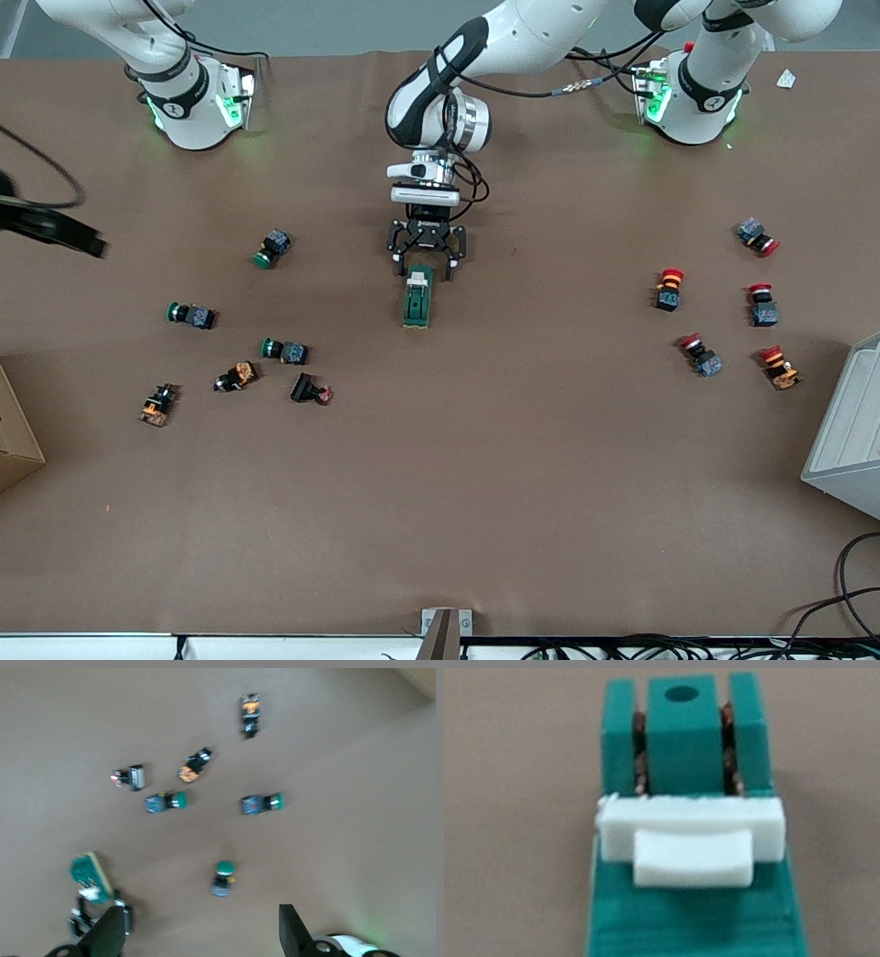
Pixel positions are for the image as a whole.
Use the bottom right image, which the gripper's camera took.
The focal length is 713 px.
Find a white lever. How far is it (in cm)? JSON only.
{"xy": [688, 840], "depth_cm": 14.0}
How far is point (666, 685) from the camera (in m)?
0.188
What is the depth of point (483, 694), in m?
0.286
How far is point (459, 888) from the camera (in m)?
0.196
